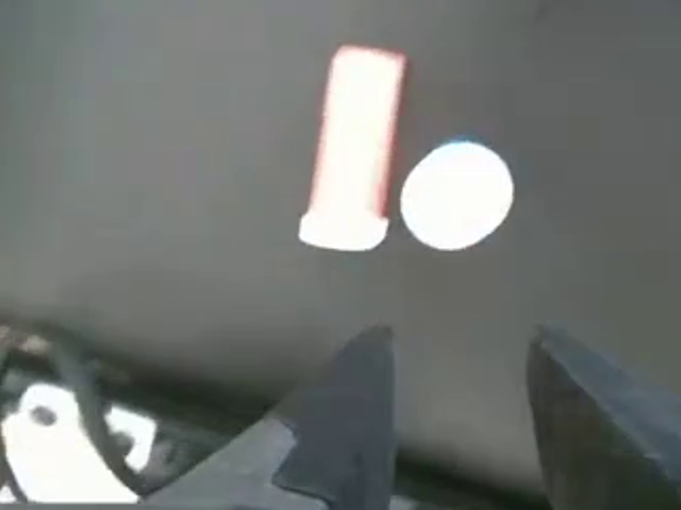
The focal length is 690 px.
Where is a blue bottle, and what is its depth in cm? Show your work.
Position in the image: (458, 192)
Opposite edges: (415, 238), (498, 154)
Size in pixels = sqrt((498 - 415)**2 + (238 - 154)**2) = 118 px
Real size ~ 3.3 cm
Distance from the camera = focal length * real size / size in pixels = 690 * 3.3 / 118 = 19.3 cm
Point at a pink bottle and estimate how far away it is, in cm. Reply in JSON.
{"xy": [353, 148], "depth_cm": 22.4}
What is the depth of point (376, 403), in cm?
7.6
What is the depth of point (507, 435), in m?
0.264
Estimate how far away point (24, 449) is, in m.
0.248
